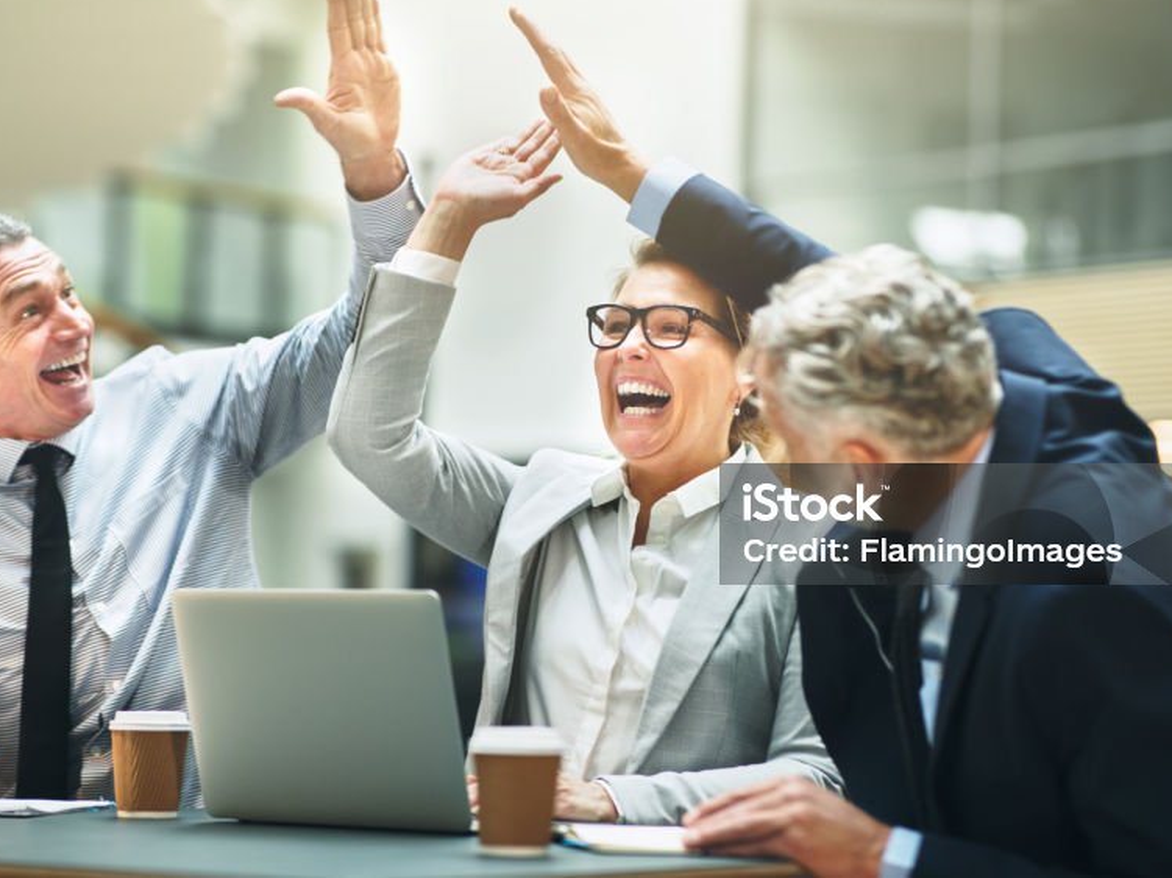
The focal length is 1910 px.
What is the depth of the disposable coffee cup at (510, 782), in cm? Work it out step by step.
Edge pixels: (516, 726), (516, 856)
Actual size ≈ 13.1 cm
Size in the image = 856 - 726 = 130 px
Distance from the camera = focal length × actual size / size in the image = 1910 × 13.1 / 130 = 192.5 cm
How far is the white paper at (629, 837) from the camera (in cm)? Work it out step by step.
Edge pixels: (556, 836), (685, 841)
Actual size ≈ 13.7 cm
Size in the image = √((685 - 556)² + (841 - 836)²) = 129 px
Distance from the camera = focal length × actual size / size in the image = 1910 × 13.7 / 129 = 202.8 cm
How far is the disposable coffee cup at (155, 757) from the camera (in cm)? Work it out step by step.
Edge pixels: (150, 711), (150, 818)
Actual size ≈ 13.3 cm
Size in the image = 818 - 711 = 107 px
Distance from the camera = focal length × actual size / size in the image = 1910 × 13.3 / 107 = 237.4 cm
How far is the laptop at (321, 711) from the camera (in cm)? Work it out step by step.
Edge pixels: (187, 711), (457, 711)
Actual size ≈ 30.9 cm
Size in the image = 457 - 187 = 270 px
Distance from the camera = focal length × actual size / size in the image = 1910 × 30.9 / 270 = 218.6 cm
